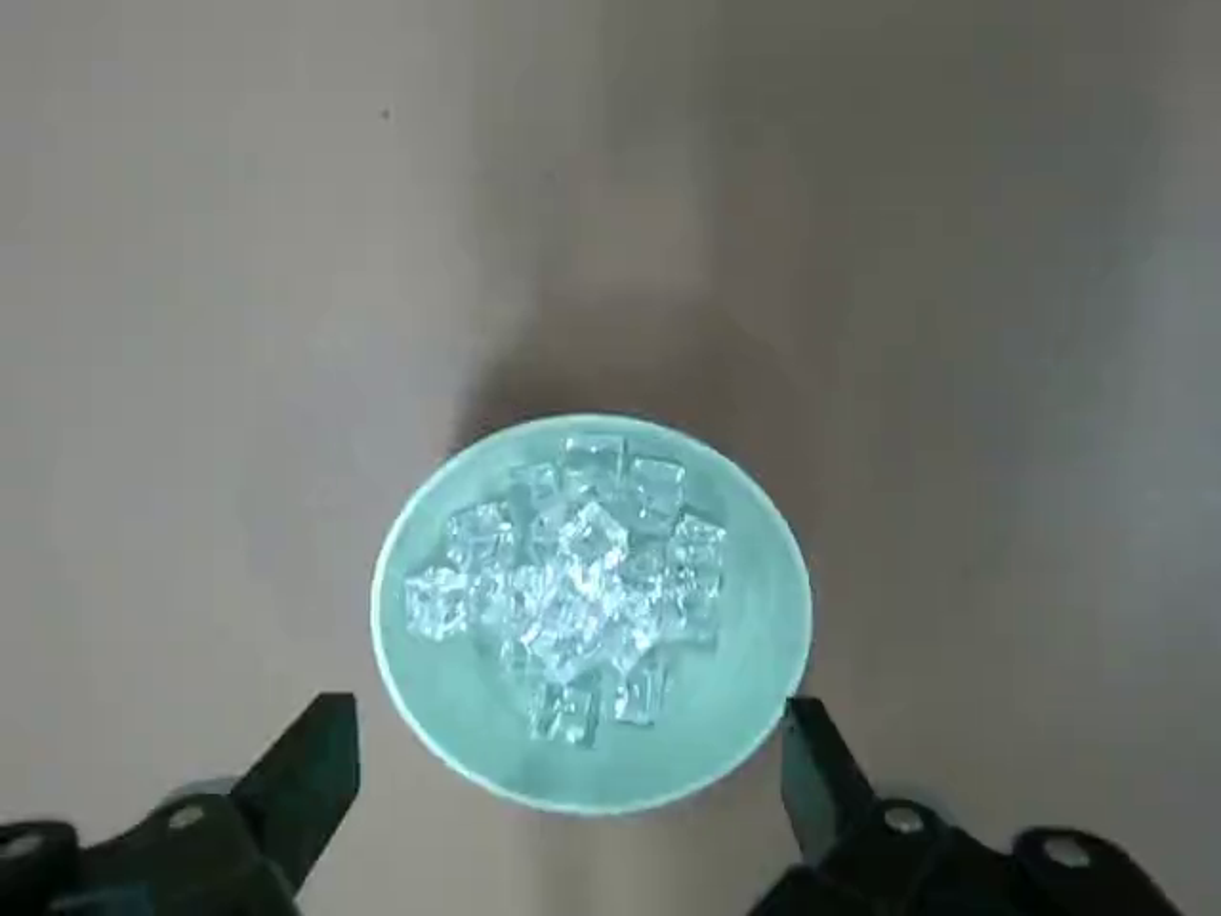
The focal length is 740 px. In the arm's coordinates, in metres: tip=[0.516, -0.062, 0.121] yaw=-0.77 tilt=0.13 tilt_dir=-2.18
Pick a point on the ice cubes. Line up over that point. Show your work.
Ice cubes: pixel (582, 590)
Where the gripper would land: (588, 543)
Gap right in the image ≈ -0.002 m
Gap up in the image ≈ -0.018 m
Image right, in the arm's axes = (cos(yaw), sin(yaw)) = (cos(-0.77), sin(-0.77)) = (0.718, -0.696)
Image up, in the arm's axes = (-sin(yaw), cos(yaw)) = (0.696, 0.718)
Move = gap right × image right + gap up × image up = -0.002 × (0.718, -0.696) + (-0.018) × (0.696, 0.718) = (-0.014, -0.012) m
Target = tip + move = (0.516, -0.062) + (-0.014, -0.012) = (0.502, -0.074) m
Length of the move = √((-0.014)² + (-0.012)²) = 0.018 m
Lined up before moving (within 0.02 m)? 0.018 < 0.02, so yes
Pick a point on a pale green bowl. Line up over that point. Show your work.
Pale green bowl: pixel (586, 771)
Where the gripper would land: (588, 543)
Gap right in the image ≈ -0.002 m
Gap up in the image ≈ -0.081 m
Image right, in the arm's axes = (cos(yaw), sin(yaw)) = (cos(-0.77), sin(-0.77)) = (0.718, -0.696)
Image up, in the arm's axes = (-sin(yaw), cos(yaw)) = (0.696, 0.718)
Move = gap right × image right + gap up × image up = -0.002 × (0.718, -0.696) + (-0.081) × (0.696, 0.718) = (-0.058, -0.057) m
Target = tip + move = (0.516, -0.062) + (-0.058, -0.057) = (0.458, -0.119) m
Length of the move = √((-0.058)² + (-0.057)²) = 0.081 m
Lined up before moving (within 0.02 m)? 0.081 ≥ 0.02, so no
